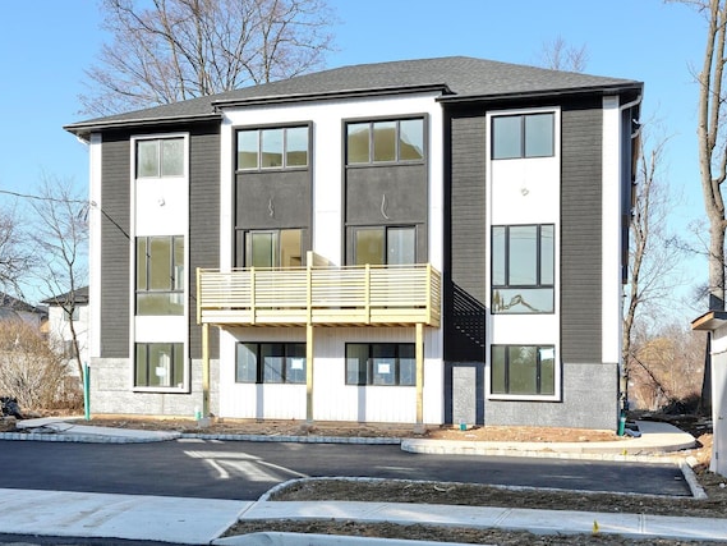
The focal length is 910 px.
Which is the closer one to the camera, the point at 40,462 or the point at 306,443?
the point at 40,462

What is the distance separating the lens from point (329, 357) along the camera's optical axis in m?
24.8

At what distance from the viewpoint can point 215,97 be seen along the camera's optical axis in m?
28.3

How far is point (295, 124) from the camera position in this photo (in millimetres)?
25299

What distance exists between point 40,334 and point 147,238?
4.84 m

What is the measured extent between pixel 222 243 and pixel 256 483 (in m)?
13.2

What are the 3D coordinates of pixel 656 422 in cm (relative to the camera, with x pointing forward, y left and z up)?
(2728, -875, -447)

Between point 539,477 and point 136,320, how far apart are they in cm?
1581

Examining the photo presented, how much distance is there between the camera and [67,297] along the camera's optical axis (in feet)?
156

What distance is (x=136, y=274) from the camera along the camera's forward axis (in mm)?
26807

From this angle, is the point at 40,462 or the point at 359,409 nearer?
the point at 40,462

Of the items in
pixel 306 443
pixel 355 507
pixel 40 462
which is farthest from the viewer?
pixel 306 443

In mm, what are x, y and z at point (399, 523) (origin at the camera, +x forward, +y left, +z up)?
(9852, -388, -2717)

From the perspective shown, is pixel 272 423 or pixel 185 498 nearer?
pixel 185 498

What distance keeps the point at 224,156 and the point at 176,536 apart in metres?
17.5

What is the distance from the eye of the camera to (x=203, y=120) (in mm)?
26079

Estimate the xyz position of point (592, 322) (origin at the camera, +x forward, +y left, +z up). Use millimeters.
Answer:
(23012, -5773, -1258)

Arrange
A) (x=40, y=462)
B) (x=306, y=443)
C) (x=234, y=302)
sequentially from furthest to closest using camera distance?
(x=234, y=302), (x=306, y=443), (x=40, y=462)

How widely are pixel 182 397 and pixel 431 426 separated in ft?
24.4

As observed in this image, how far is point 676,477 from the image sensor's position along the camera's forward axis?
14.8m

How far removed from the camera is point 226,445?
19.5 meters

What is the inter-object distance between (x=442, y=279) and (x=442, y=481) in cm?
1082

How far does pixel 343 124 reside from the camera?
24.9 m
